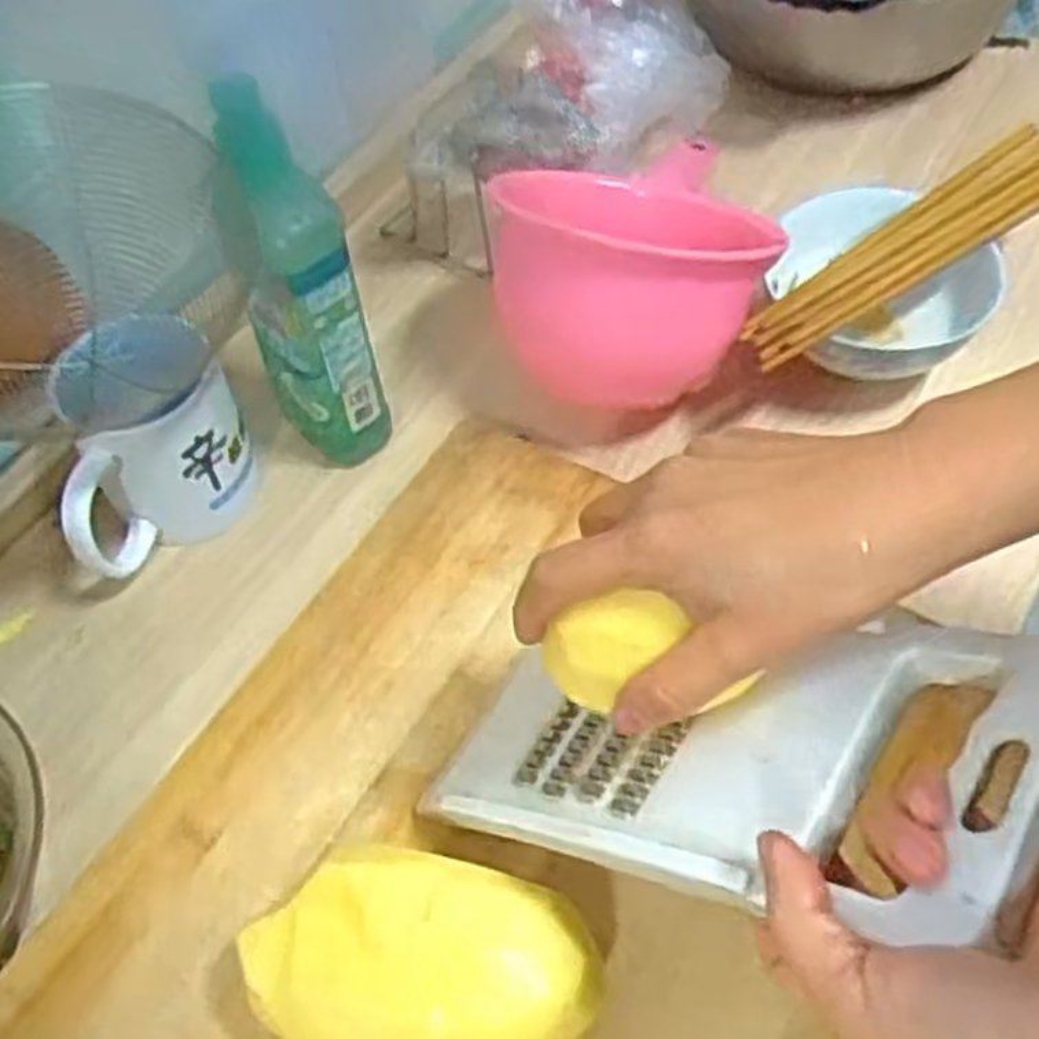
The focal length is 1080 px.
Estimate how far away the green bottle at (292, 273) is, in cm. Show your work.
Edge pixels: (247, 74), (341, 465)
Actual size ≈ 20.0 cm
Size in pixels = √((341 − 247)² + (465 − 74)²) = 402 px
Distance from the camera = focal length × actual size ÷ size in pixels = 1080 × 20.0 ÷ 402 = 53.7 cm
